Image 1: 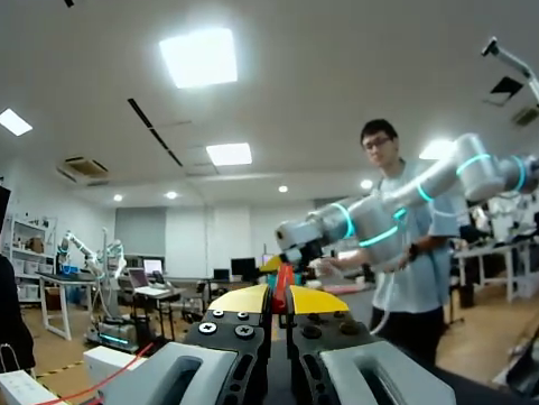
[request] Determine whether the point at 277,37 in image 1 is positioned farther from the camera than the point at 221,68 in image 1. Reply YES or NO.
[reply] NO.
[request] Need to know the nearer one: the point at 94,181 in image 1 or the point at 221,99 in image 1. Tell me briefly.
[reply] The nearer one is the point at 221,99 in image 1.
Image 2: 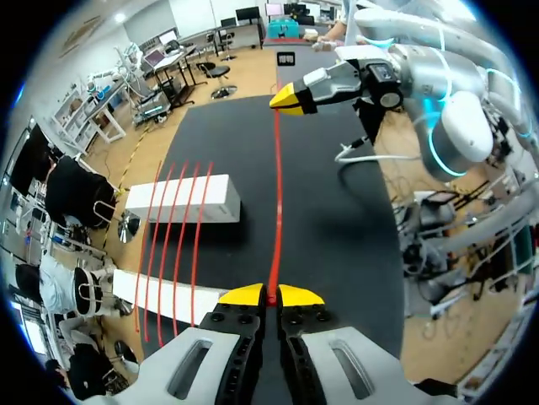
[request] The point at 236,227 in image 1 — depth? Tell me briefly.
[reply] The point at 236,227 in image 1 sits about 5.03 metres away.
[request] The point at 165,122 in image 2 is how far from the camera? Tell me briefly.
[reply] That's 1.90 metres.
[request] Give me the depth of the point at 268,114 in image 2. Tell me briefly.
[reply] Estimated at 0.57 metres.
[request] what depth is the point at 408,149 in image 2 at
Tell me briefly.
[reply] 1.46 metres.
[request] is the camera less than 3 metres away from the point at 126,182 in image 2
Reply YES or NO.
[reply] YES.
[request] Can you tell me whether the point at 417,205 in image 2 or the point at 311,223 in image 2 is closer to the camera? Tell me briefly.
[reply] The point at 311,223 in image 2, it seems.
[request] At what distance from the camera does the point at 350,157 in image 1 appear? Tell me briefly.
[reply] Estimated at 3.69 metres.
